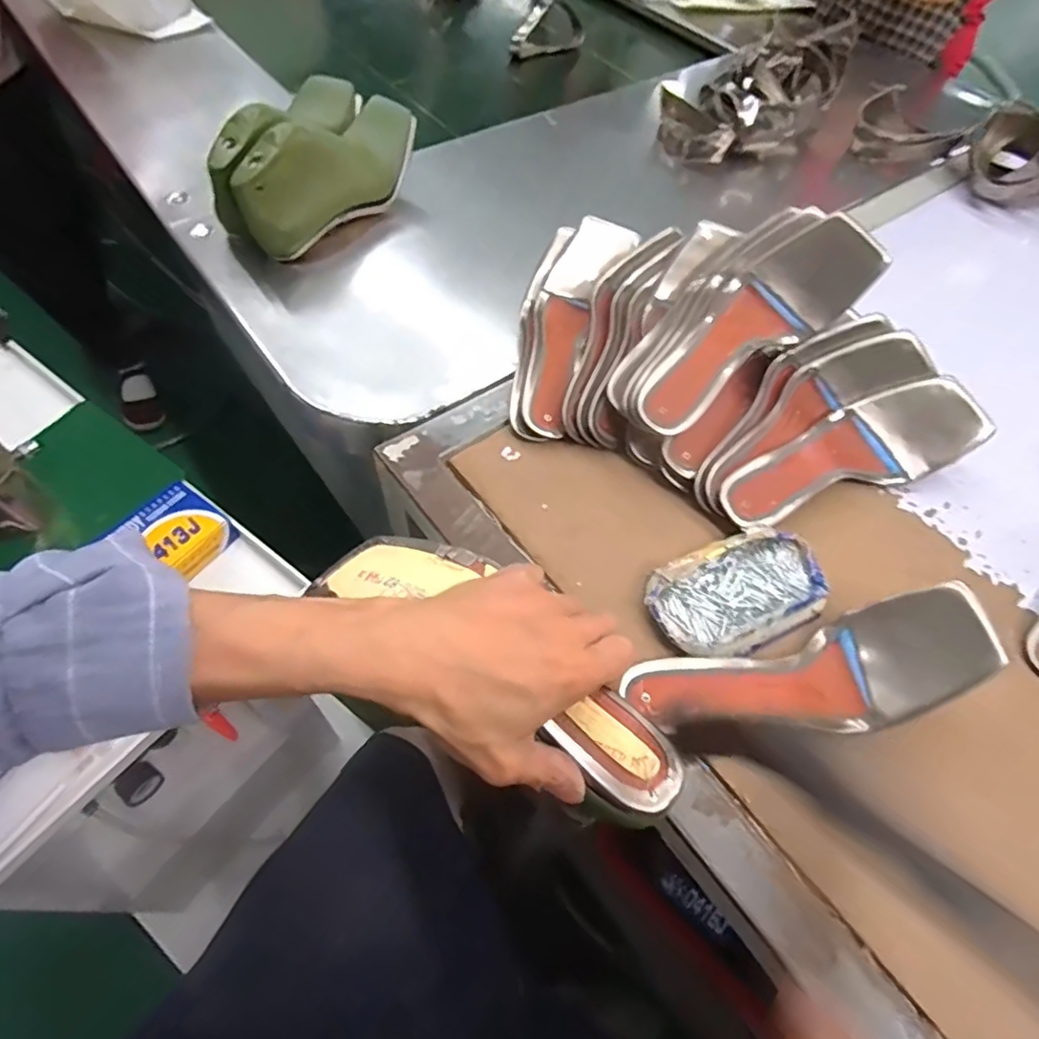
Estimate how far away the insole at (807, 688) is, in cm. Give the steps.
Endpoints: (654, 724), (997, 634)
Physical size ≈ 23.1 cm
Apparent size = √((997 - 654)² + (724 - 634)²) = 355 px
Focal length ≈ 610 px
Depth = focal length · physical size / apparent size = 610 · 23.1 / 355 = 39.7 cm
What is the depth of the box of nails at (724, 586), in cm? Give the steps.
Endpoints: (658, 630), (812, 553)
Physical size ≈ 12.5 cm
Apparent size = √((812 - 658)² + (630 - 553)²) = 172 px
Depth = focal length · physical size / apparent size = 610 · 12.5 / 172 = 44.3 cm
